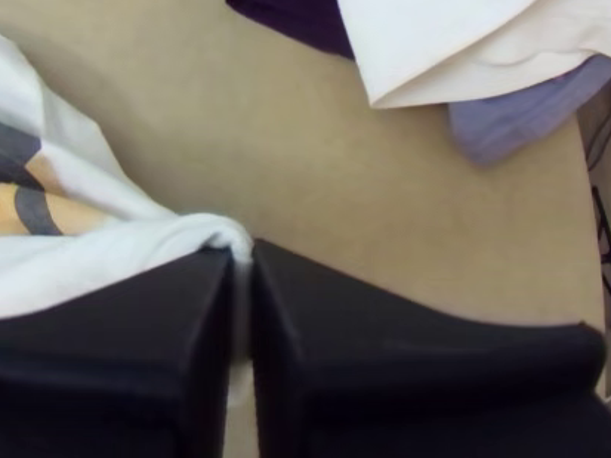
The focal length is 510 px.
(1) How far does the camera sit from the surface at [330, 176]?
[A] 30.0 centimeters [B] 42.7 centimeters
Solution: A
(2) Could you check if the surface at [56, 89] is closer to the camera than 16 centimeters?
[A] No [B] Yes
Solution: A
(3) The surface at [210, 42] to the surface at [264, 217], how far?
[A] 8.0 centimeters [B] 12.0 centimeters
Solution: B
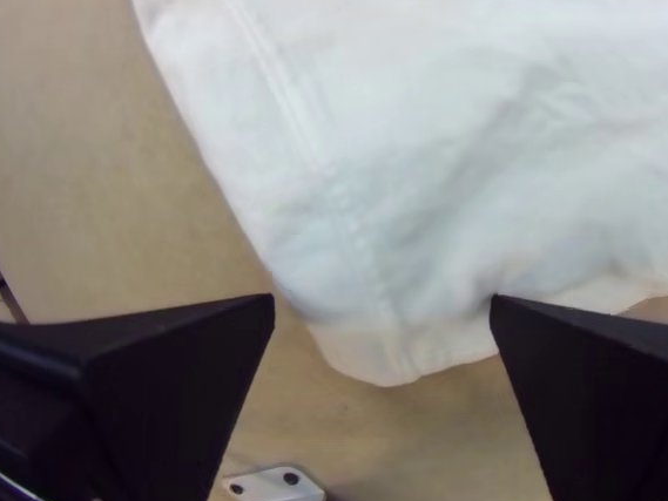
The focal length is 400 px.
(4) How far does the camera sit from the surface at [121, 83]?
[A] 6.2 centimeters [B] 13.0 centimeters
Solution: B
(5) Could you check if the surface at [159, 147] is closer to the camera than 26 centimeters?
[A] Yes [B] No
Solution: A
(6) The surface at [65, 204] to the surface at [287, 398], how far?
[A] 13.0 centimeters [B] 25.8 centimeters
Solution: A
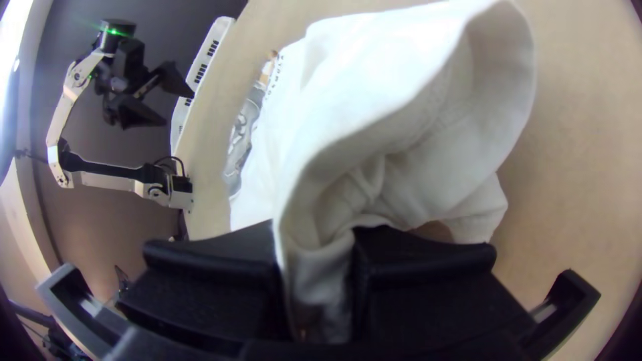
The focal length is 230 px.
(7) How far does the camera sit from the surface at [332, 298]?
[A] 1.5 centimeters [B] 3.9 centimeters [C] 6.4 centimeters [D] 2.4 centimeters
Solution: C
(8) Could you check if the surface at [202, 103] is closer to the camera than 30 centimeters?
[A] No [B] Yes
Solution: A
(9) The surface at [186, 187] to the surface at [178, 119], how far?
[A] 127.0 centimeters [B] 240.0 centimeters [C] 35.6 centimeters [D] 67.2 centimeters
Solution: D
